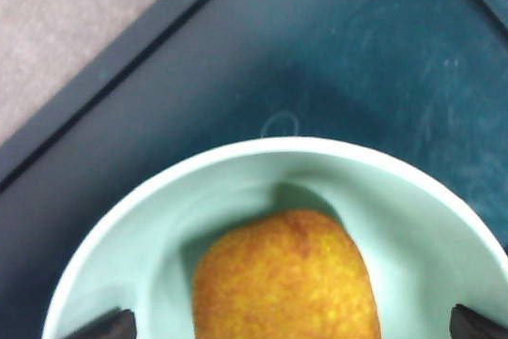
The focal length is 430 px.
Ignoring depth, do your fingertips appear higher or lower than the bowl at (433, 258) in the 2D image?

In the 2D image, the fingertips appear lower than the bowl at (433, 258).

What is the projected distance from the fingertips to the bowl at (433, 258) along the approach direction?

10 millimeters or so.

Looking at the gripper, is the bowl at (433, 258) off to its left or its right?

Right, I think.

